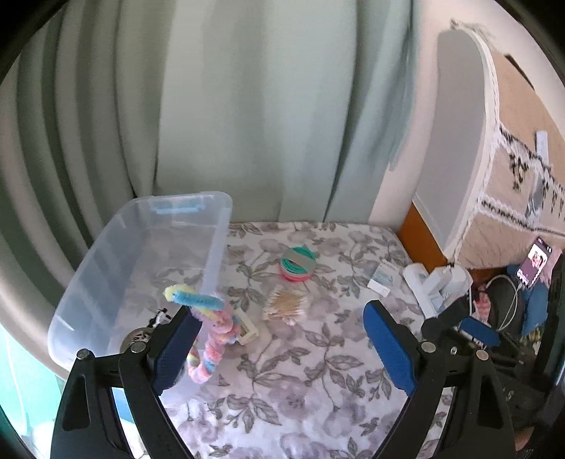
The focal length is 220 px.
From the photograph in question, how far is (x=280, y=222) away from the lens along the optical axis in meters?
0.508

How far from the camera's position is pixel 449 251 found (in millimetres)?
334

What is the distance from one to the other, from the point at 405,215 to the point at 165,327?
1.926 ft

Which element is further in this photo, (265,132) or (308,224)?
(308,224)

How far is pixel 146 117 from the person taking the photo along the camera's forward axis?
293 millimetres

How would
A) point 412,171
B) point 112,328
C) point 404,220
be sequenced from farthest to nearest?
1. point 404,220
2. point 412,171
3. point 112,328

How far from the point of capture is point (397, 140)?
329 millimetres

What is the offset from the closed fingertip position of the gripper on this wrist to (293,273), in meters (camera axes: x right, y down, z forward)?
(0.023, 0.021, 0.263)

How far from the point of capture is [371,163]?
40.7cm

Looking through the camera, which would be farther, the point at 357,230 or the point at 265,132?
the point at 357,230

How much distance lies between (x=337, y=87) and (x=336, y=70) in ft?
0.102

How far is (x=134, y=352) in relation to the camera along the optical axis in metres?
0.063

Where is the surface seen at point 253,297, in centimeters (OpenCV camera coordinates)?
(-4.9, 9.5, 37.1)

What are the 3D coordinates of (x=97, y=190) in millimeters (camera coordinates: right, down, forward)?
(-358, -101, 303)

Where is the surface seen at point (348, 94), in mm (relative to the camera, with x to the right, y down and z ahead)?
(111, -247, 290)

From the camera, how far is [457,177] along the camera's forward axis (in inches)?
11.59

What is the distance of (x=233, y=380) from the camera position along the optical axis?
260 millimetres

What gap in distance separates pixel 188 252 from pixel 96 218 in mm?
218

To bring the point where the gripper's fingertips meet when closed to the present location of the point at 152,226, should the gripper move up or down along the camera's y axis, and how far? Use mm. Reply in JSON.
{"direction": "up", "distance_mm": 63}

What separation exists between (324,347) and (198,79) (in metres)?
0.461

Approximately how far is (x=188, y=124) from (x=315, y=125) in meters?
0.218

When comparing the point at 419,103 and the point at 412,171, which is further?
the point at 412,171

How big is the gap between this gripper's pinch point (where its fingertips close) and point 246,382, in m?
0.213

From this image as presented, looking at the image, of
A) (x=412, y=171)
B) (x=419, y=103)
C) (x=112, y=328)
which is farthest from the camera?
(x=412, y=171)

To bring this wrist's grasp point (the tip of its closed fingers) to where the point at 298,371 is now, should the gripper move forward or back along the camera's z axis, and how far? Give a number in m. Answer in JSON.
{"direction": "forward", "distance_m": 0.144}

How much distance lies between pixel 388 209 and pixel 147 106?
0.594 m

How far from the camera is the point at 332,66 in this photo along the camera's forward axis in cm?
25.7
